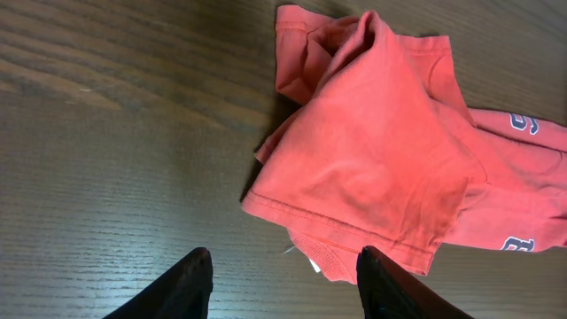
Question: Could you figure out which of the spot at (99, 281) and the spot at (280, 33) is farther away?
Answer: the spot at (280, 33)

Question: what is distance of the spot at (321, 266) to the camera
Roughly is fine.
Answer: approximately 24 cm

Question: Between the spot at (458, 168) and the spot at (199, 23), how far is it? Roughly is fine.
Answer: approximately 27 cm

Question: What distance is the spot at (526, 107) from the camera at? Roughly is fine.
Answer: approximately 36 cm

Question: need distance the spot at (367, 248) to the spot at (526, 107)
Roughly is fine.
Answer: approximately 40 cm

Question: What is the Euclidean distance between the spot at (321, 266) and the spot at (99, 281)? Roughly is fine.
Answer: approximately 17 cm

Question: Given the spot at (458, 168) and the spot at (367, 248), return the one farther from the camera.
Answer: the spot at (458, 168)

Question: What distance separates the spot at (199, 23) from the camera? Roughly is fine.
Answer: approximately 22 cm

